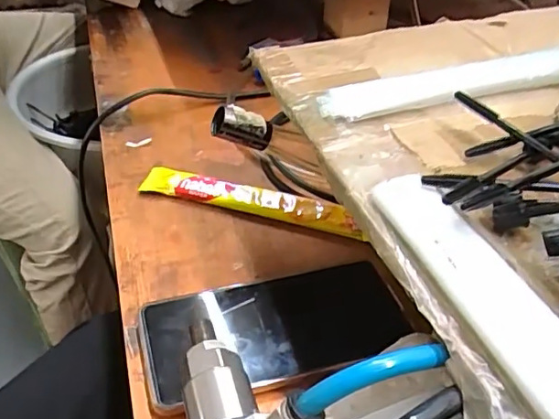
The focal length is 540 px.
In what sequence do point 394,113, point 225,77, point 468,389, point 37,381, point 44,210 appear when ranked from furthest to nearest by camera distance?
point 44,210 > point 225,77 > point 37,381 > point 394,113 > point 468,389

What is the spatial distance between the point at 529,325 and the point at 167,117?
1.412ft

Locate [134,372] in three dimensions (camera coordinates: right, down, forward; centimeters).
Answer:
(-8.6, 9.7, 32.2)

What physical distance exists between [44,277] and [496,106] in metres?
0.695

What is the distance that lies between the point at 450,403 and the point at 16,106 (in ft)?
3.097

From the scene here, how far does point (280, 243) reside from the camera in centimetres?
40.9

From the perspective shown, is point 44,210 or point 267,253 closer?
point 267,253

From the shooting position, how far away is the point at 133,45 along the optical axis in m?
0.659

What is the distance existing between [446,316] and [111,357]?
1.046ft

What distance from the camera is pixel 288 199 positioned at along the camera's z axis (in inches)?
16.99

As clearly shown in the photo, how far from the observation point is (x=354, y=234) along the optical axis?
421 millimetres

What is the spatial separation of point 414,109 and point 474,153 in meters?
0.050

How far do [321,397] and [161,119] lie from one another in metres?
0.405

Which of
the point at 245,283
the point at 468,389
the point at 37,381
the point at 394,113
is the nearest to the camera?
the point at 468,389

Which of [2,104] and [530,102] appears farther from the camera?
[2,104]

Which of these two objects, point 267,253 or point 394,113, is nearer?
point 394,113

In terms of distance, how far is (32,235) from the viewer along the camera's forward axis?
30.54 inches

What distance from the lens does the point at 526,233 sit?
8.94 inches

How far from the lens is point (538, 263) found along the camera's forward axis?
0.215 metres

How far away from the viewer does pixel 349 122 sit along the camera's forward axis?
0.294 metres

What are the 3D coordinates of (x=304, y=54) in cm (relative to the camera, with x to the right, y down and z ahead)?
(1.7, -10.5, 36.7)

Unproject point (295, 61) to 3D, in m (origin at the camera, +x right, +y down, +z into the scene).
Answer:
(0.010, -0.098, 0.359)

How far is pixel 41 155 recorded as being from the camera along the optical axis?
0.805 m
